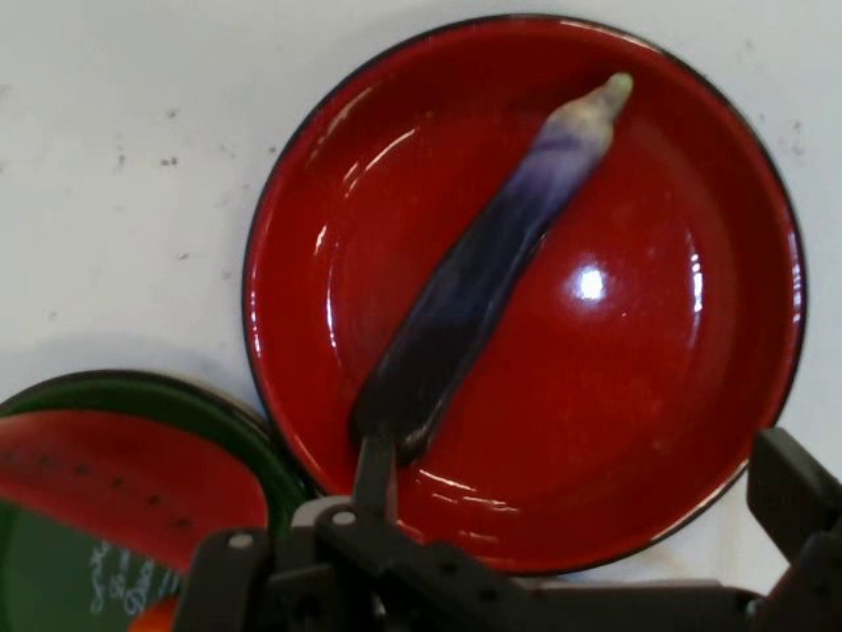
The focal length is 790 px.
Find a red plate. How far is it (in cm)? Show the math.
Position in the image: (633, 369)
Endpoints: (279, 161), (777, 414)
Span in pixels = √((777 − 279)² + (414 − 161)²) = 559 px
Actual span ≈ 24.3 cm
Depth = focal length × actual span / span in pixels = 790 × 24.3 / 559 = 34.3 cm
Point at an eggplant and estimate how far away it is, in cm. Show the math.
Position in the image: (449, 325)
Endpoints: (461, 237), (522, 274)
Span in pixels = √((522 − 461)² + (274 − 237)²) = 71 px
Actual span ≈ 3.2 cm
Depth = focal length × actual span / span in pixels = 790 × 3.2 / 71 = 35.6 cm
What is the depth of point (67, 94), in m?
0.417
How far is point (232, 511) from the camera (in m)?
0.346
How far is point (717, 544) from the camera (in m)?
0.368
